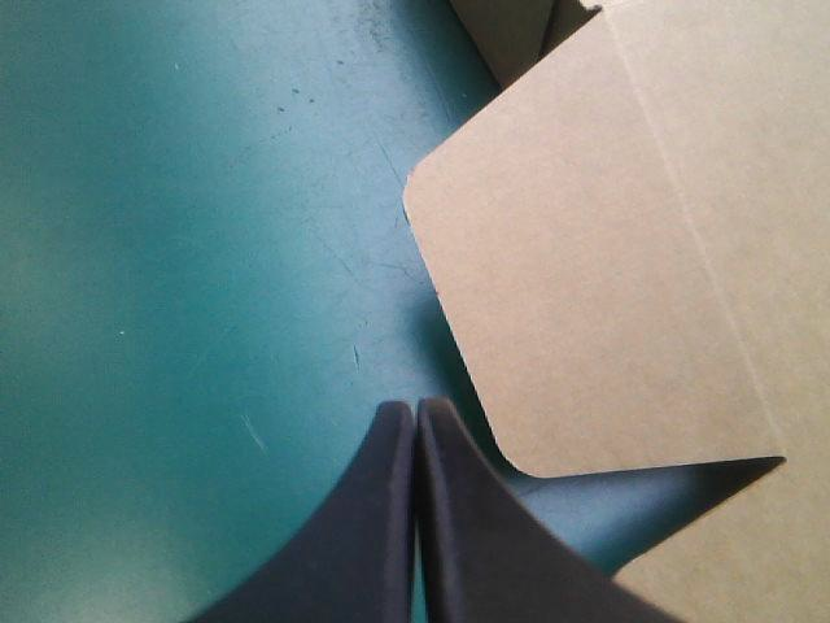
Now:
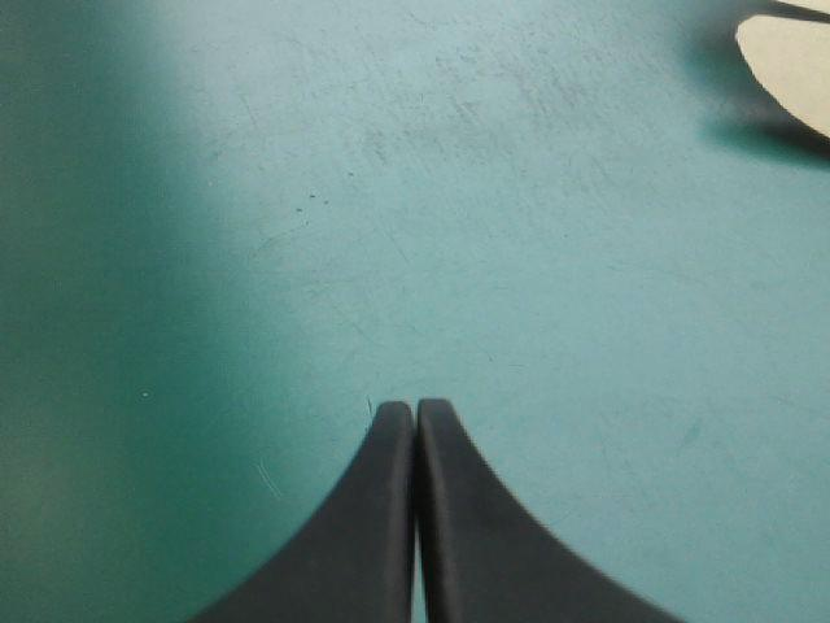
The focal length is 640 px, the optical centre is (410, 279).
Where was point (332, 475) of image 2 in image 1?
[318, 431]
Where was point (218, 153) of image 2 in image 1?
[183, 23]
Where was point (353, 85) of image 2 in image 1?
out of view
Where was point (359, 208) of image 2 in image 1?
[350, 111]
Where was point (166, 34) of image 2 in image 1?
out of view
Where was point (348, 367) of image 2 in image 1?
[335, 312]
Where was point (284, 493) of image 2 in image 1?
[270, 447]
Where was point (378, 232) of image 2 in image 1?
[370, 146]
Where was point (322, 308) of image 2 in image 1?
[307, 239]
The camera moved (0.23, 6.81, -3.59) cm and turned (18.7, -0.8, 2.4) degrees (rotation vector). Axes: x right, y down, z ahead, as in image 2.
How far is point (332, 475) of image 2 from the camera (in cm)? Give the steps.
In image 1: (318, 431)
Lens distortion: small
Corrected for the turn = (318, 431) rotated by (-18.7, 0.8, -2.4) degrees = (326, 684)
Shift in y = 684 - 475 = 209 px
Pixels from centre = 684 - 279 = 405 px
Depth = (focal length × move down - pixels from centre × move ahead) / shift = (640 × 6.81 - 405 × (-3.59)) / 209 = (4358.4 - (-1453.95)) / 209 = 5812.35 / 209 = 27.8 cm
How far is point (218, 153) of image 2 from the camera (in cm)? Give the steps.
In image 1: (183, 23)
Lens distortion: small
Corrected for the turn = (183, 23) rotated by (-18.7, 0.8, -2.4) degrees = (203, 254)
Shift in y = 254 - 153 = 101 px
Pixels from centre = 254 - 279 = -25 px
Depth = (focal length × move down - pixels from centre × move ahead) / shift = (640 × 6.81 - (-25) × (-3.59)) / 101 = (4358.4 - 89.75) / 101 = 4268.65 / 101 = 42.3 cm
